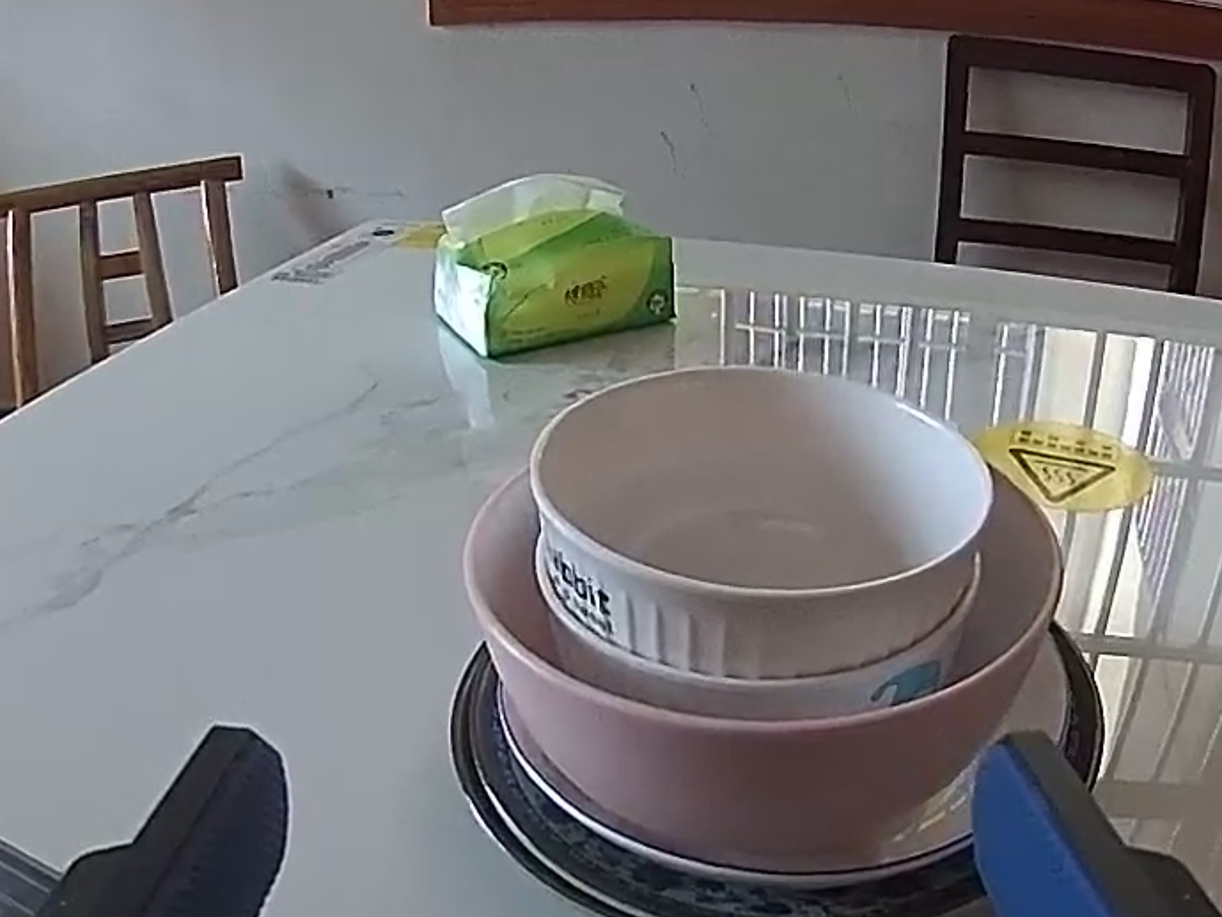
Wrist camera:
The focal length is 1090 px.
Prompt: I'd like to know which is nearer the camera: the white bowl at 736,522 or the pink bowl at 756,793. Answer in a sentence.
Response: Of the pink bowl at 756,793 and the white bowl at 736,522, the one nearer the lens is the pink bowl.

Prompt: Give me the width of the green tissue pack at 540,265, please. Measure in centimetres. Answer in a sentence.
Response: In reality, the green tissue pack at 540,265 is 14.8 cm wide.

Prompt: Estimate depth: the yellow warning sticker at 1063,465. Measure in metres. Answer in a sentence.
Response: The yellow warning sticker at 1063,465 appears at a camera distance of 0.515 m.

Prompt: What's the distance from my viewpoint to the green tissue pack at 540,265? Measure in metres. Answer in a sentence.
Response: In this image, the depth of the green tissue pack at 540,265 is roughly 0.653 m.

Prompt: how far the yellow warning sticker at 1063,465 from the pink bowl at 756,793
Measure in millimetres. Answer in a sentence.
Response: Going straight from the yellow warning sticker at 1063,465 to the pink bowl at 756,793 covers 355 mm.

